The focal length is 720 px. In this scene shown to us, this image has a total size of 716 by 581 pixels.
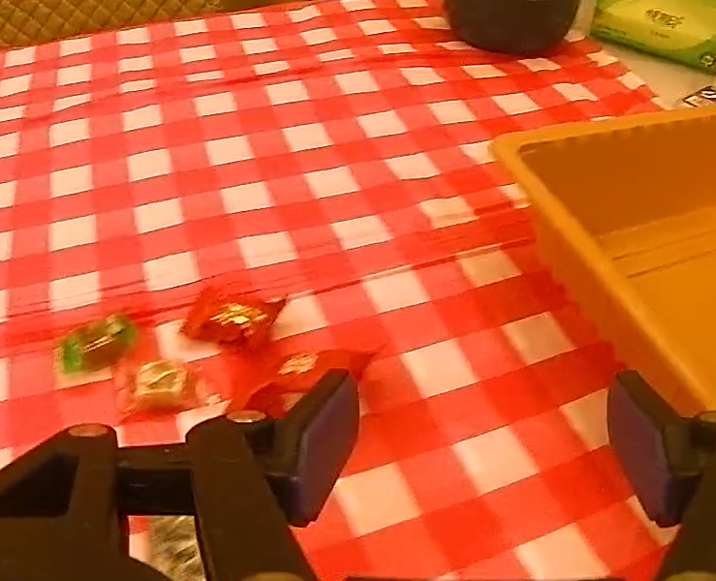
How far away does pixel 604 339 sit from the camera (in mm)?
350

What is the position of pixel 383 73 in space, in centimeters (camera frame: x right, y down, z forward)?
(1.7, -17.0, 55.1)

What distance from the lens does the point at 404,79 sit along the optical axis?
548mm

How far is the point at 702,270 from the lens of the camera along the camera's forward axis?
389 mm

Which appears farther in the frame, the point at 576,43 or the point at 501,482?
the point at 576,43

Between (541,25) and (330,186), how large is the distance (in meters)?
0.260

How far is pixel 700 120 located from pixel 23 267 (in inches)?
16.30

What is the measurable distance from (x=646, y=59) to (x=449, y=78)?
0.688 feet

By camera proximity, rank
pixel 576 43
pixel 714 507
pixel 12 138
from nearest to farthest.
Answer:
pixel 714 507 → pixel 12 138 → pixel 576 43

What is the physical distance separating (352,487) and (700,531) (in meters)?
0.234

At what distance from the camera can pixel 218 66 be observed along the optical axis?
569mm

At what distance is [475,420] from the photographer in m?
0.318

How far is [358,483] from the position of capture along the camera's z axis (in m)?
0.295

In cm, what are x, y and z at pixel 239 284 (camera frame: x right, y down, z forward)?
(-6.2, -0.3, 37.7)

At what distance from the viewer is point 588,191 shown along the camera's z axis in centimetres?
39.3

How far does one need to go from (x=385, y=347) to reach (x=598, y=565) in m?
0.145

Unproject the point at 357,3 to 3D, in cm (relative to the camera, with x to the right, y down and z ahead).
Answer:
(-0.7, -27.6, 66.2)

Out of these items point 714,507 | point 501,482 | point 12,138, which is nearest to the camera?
point 714,507

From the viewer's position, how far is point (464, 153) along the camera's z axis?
0.476 m

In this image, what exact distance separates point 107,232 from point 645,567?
332 millimetres

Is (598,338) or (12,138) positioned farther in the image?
(12,138)

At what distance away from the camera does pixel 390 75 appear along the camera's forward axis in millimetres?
551

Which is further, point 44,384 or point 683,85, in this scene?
point 683,85
